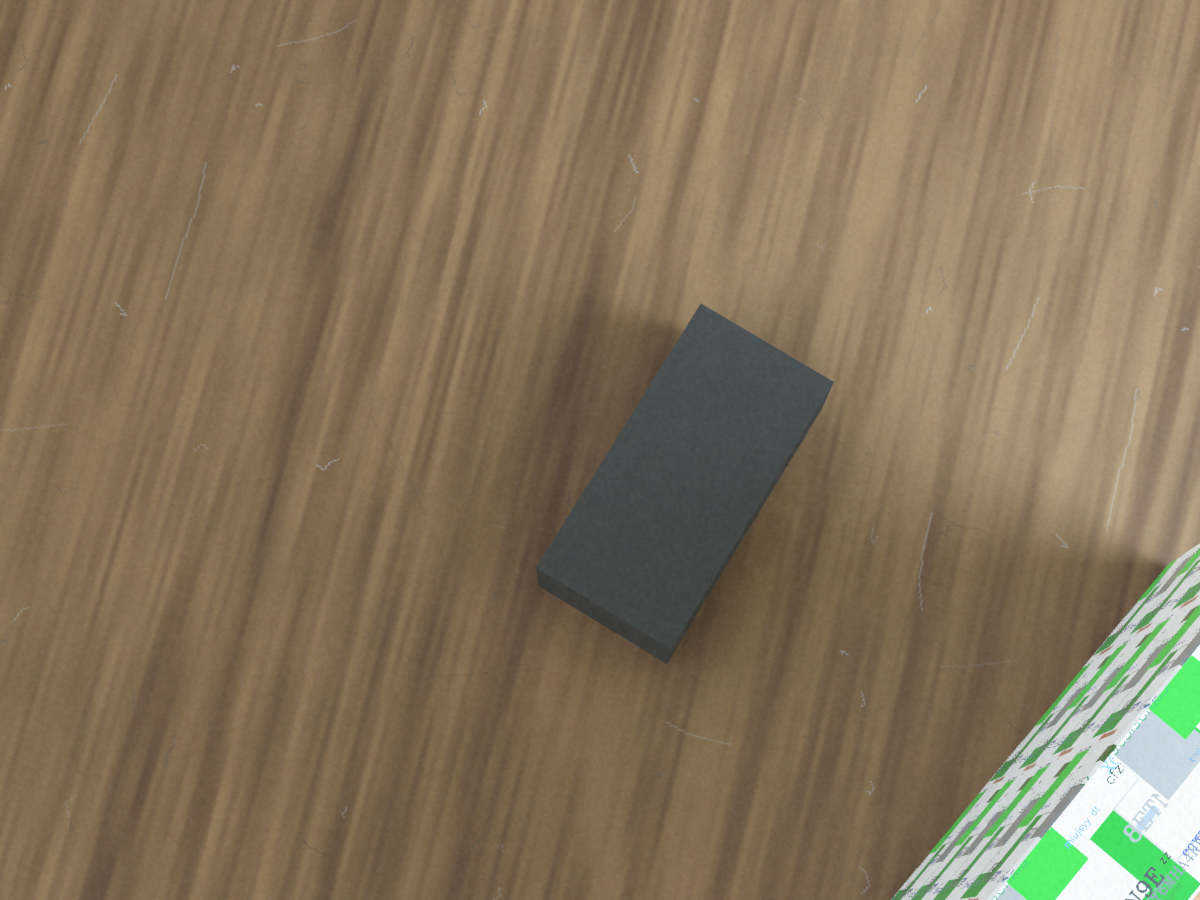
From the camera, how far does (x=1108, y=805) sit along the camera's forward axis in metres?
0.568

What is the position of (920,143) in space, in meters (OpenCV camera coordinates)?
(0.108, -0.104, 0.822)

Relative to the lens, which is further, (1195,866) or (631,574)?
(631,574)

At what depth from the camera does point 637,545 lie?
2.475 feet

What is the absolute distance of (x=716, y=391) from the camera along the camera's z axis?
76.5 cm

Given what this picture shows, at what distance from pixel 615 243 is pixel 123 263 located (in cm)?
16.4

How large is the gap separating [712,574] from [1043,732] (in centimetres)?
11.2

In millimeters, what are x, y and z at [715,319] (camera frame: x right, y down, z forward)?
(37, -41, 769)

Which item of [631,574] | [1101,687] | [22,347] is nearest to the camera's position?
[1101,687]

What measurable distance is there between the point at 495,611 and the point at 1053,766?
0.212m

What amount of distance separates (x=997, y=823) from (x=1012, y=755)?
11.1 cm

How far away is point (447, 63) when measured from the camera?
82.7 cm

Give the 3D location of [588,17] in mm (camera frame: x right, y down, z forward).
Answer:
(-4, -148, 830)

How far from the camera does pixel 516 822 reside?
775 mm

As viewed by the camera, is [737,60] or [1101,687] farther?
[737,60]

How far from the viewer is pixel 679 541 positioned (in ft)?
2.476

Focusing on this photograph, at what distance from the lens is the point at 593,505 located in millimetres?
757

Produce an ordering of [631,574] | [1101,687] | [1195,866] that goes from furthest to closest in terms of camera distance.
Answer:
[631,574] > [1101,687] > [1195,866]

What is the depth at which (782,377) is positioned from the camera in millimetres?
766

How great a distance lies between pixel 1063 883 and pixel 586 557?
0.755ft

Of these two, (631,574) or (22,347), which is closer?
(631,574)

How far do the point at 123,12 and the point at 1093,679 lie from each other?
39.3 cm

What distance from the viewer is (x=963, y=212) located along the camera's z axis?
81.7 centimetres
